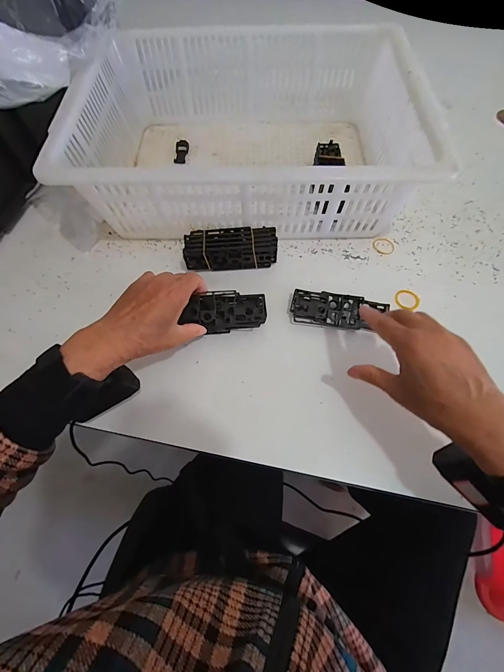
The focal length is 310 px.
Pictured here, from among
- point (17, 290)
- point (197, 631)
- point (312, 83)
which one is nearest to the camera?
point (197, 631)

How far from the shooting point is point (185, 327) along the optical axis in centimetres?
35.7

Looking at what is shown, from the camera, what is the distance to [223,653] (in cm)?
22.1

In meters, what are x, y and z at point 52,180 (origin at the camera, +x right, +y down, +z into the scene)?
(-0.236, -0.183, 0.370)

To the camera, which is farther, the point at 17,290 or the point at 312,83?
the point at 312,83

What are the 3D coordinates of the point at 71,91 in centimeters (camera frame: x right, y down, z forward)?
(-25.5, -34.5, 44.1)

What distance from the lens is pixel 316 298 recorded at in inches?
16.46

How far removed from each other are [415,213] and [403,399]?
0.365 meters

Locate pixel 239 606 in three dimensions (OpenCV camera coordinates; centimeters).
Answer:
(-1.0, 21.9, 25.4)

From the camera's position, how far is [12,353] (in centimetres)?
41.4

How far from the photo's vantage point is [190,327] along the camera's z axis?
1.194 ft

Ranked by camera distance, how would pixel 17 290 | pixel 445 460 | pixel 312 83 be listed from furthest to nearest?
pixel 312 83 > pixel 17 290 > pixel 445 460

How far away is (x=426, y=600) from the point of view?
18.94 inches

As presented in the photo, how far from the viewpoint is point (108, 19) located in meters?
0.471

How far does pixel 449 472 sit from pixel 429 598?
36.9 centimetres

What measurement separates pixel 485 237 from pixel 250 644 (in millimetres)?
578

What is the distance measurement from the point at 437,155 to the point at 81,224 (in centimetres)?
49.8

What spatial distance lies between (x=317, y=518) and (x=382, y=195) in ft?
2.769

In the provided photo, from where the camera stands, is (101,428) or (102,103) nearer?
(101,428)

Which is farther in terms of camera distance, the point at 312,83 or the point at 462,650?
the point at 462,650

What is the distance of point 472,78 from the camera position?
2.160 feet

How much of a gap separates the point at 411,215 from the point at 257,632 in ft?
1.825

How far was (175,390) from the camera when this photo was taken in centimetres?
37.9
